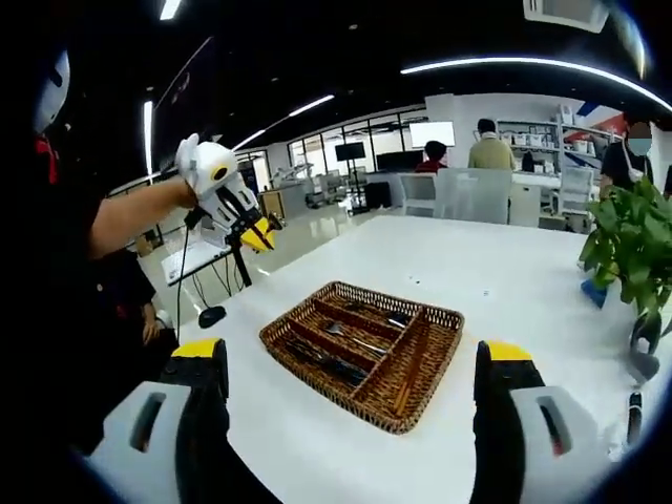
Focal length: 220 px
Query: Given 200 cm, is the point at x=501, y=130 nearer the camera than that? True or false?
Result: false
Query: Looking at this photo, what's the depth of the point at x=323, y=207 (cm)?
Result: Roughly 582.9 cm from the viewpoint.
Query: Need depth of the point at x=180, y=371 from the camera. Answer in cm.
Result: 6.1 cm or so.
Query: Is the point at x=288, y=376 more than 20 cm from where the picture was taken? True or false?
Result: true
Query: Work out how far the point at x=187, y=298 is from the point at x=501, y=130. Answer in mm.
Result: That's roughly 6480 mm.
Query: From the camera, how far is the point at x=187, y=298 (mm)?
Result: Looks like 2261 mm.
